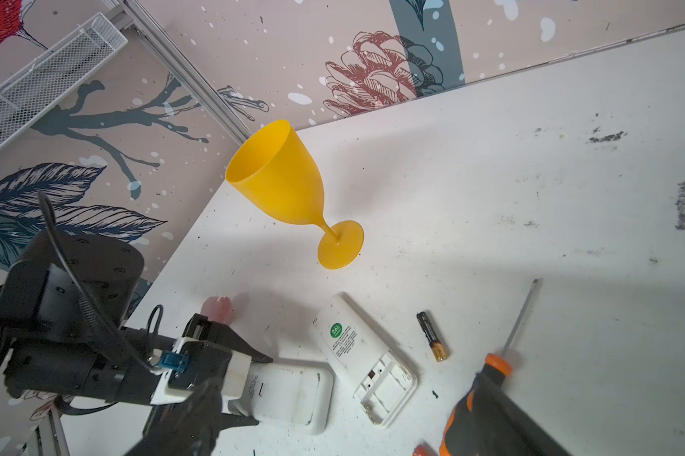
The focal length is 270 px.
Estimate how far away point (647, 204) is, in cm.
22.2
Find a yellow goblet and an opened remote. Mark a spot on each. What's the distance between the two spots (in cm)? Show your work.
Yellow goblet: at (285, 183), depth ≈ 25.9 cm
Opened remote: at (366, 362), depth ≈ 25.3 cm
Offset in the image plane ≈ 17.6 cm
Depth offset = 25.9 - 25.3 = 0.6 cm
Total distance = √(offset in the image plane² + depth offset²) = √(17.6² + 0.6²) = 17.6 cm
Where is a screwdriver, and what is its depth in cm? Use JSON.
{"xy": [459, 433], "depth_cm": 18.9}
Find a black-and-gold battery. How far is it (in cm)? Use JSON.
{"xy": [432, 337], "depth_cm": 24.4}
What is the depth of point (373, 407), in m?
0.239
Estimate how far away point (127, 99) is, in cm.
62.5
